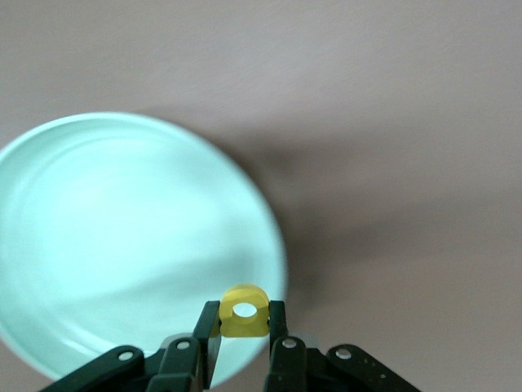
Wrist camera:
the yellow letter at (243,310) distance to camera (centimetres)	15.8
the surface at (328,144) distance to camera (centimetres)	19.8
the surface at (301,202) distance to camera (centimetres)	20.8
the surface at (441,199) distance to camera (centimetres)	20.6
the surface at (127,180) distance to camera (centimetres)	20.2
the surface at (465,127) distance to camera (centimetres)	19.4
